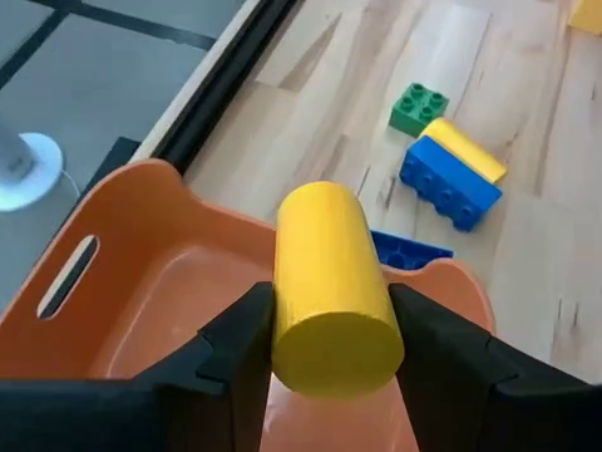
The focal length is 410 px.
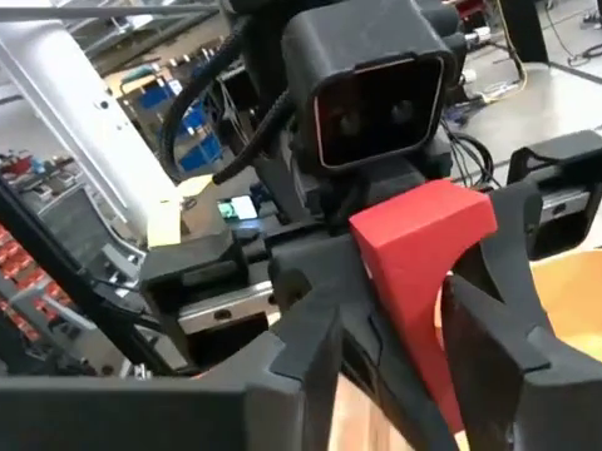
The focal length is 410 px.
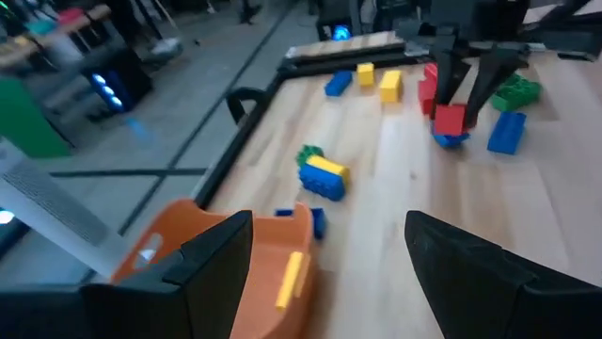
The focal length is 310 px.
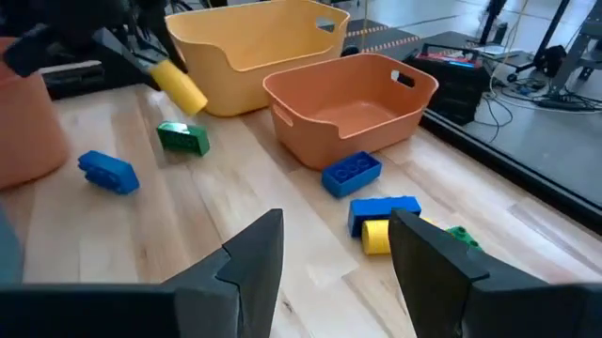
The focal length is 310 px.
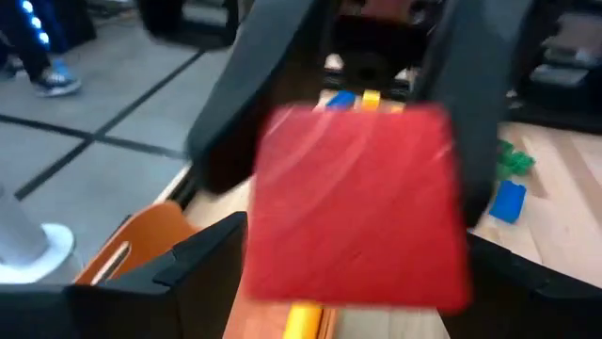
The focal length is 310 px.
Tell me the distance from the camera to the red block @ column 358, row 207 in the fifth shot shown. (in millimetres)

Depth: 46 mm.

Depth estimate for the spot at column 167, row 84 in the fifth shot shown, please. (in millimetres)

Roughly 2385 mm from the viewpoint.

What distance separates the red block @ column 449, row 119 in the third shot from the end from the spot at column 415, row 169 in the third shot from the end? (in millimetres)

About 104 mm apart.

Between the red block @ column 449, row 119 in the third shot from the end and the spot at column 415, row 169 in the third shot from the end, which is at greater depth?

My answer is the spot at column 415, row 169 in the third shot from the end.

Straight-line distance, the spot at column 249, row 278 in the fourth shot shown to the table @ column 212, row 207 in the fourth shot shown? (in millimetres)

Somewhere around 277 mm.

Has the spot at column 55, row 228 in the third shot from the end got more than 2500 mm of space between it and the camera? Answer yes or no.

No

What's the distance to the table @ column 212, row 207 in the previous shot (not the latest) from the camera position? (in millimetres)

That's 328 mm.

